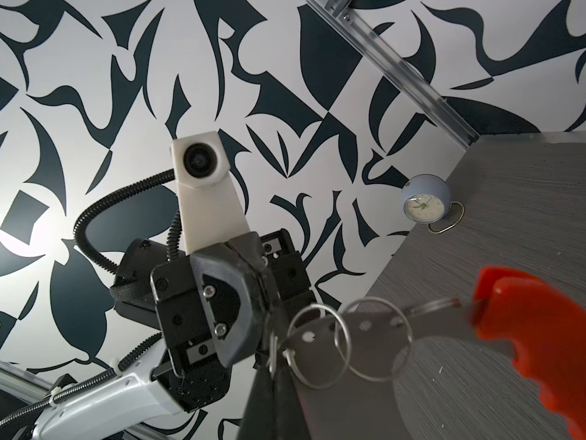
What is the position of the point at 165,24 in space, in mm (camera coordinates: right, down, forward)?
(-251, -358, 542)

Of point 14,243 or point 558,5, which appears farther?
point 14,243

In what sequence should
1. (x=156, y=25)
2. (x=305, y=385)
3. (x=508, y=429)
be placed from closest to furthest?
(x=305, y=385), (x=508, y=429), (x=156, y=25)

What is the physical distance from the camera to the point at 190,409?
0.267 metres

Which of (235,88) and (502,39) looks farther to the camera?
(235,88)

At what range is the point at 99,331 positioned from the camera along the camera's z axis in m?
0.652

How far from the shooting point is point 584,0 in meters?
0.334

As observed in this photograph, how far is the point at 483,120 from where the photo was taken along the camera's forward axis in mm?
616

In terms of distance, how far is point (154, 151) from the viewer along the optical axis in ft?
1.931

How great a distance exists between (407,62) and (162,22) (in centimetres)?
49.9

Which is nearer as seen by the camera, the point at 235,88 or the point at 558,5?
the point at 558,5

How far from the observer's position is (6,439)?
322 mm

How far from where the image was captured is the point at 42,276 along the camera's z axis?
601 mm

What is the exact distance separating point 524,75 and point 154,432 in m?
1.073

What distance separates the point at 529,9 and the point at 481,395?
45.7 centimetres

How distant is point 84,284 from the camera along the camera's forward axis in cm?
62.2

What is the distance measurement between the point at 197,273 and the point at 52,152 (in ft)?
1.968

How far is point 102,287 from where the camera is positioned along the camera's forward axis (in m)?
0.630

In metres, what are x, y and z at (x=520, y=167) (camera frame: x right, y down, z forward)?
(0.384, -0.084, 0.511)

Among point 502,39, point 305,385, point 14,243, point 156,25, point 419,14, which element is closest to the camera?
point 305,385

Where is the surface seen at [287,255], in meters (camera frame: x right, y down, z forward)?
(-0.005, 0.025, 0.214)

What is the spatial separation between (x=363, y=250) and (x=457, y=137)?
0.325 metres

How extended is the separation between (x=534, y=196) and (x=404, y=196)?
19.0cm
